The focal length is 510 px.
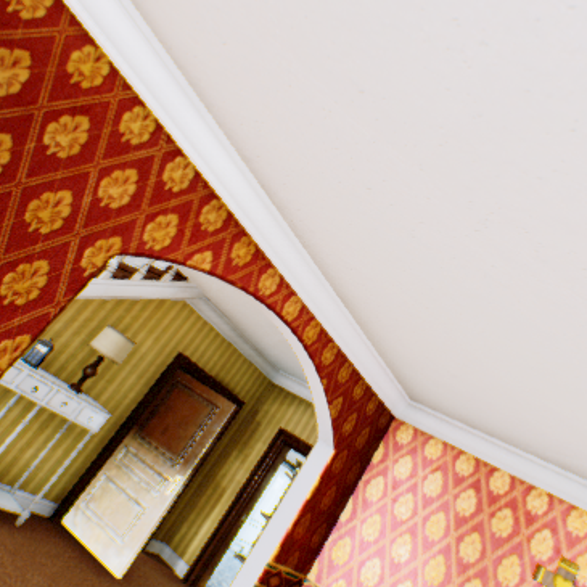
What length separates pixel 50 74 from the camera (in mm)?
2450

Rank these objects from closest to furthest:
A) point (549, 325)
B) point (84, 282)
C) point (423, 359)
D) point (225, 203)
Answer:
point (549, 325) → point (84, 282) → point (225, 203) → point (423, 359)

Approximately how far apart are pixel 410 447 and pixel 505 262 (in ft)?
11.5

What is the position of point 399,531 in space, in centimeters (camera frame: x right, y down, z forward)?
(104, 226, 500)

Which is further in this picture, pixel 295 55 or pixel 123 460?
pixel 123 460

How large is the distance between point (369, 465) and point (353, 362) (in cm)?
141

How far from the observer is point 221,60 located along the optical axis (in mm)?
2414

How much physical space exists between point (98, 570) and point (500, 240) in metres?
6.02

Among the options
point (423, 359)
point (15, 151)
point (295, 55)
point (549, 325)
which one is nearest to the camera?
point (295, 55)

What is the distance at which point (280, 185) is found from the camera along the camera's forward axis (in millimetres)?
3138

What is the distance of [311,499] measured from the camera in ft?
16.1

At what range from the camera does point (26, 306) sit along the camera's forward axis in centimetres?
268

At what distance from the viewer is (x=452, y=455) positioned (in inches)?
202

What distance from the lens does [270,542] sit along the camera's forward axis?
4798 millimetres

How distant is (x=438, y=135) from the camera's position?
1939mm

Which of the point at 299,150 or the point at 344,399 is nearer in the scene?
the point at 299,150

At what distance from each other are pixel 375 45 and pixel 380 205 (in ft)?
3.22

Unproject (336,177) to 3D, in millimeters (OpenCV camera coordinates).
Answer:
(238, -614, 2662)

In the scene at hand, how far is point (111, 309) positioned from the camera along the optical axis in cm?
665

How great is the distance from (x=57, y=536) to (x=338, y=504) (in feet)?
11.1

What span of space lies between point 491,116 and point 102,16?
6.23ft

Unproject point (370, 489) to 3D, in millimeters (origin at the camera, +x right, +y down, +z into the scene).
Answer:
(819, 1991, 5360)

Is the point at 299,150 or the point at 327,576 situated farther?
the point at 327,576
